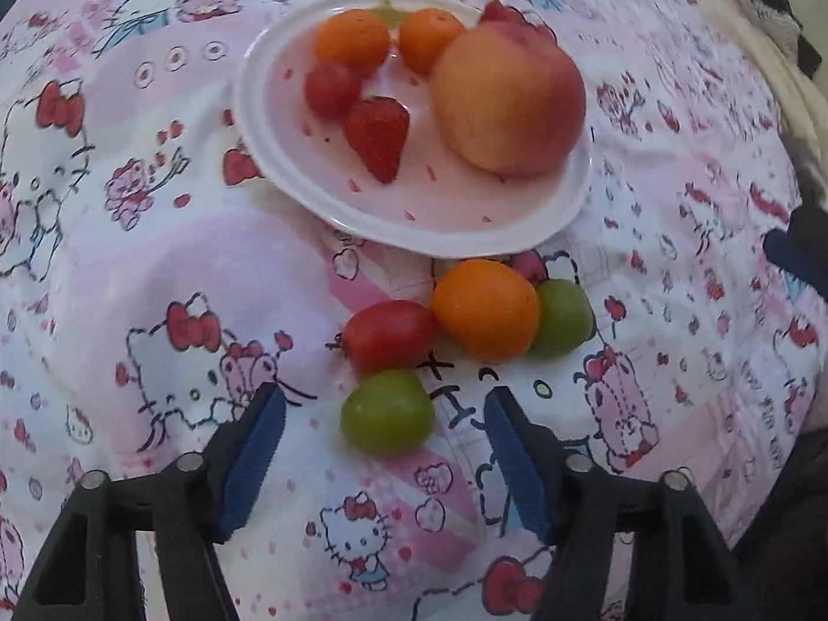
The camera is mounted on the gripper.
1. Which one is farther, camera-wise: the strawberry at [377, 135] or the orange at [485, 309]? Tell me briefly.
the strawberry
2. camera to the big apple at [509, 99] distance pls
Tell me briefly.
0.129 m or so.
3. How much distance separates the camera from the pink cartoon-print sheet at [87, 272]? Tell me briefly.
Close to 0.120 m.
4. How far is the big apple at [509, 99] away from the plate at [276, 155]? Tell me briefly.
Around 0.103 m, point to point.
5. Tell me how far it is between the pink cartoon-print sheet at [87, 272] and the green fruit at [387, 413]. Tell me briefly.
Close to 0.141 m.
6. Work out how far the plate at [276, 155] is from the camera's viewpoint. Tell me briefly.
I'd estimate 0.143 m.
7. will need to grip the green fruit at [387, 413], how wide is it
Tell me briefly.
0.033 m or so.
